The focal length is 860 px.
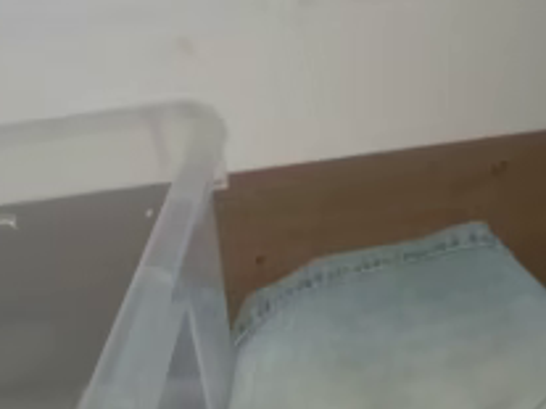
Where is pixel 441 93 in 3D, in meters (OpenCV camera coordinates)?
(0.120, -0.078, 0.605)

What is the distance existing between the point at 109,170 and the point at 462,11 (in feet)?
1.032

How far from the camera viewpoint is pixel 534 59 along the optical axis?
0.590 m

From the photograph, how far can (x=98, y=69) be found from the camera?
60.3cm

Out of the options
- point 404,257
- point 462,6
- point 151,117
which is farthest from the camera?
point 462,6

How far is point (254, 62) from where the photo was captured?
59.7 cm

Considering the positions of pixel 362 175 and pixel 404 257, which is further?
pixel 362 175

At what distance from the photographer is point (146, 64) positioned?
600 mm

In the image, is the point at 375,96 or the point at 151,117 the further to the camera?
the point at 375,96

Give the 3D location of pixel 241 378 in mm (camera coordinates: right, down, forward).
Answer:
(-12, 71, 345)

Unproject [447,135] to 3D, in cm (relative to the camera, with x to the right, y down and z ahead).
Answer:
(12.7, -4.9, 61.8)

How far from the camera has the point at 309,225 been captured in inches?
21.43

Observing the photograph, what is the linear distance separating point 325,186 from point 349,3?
0.123 meters

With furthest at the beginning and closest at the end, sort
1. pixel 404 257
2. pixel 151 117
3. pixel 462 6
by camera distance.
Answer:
pixel 462 6 → pixel 404 257 → pixel 151 117

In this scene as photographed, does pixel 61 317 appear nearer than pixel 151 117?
No

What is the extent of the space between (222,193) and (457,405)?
1.094 feet

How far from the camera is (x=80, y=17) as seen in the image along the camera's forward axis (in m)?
0.586

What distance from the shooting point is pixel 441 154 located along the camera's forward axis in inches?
24.04

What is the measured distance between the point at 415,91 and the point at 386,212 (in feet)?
0.351

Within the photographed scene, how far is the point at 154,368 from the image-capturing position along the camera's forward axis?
0.219 meters

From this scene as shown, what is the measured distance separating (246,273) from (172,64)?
174 mm

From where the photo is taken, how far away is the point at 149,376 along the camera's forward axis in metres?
0.214

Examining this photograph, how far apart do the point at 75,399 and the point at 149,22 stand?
28.0cm
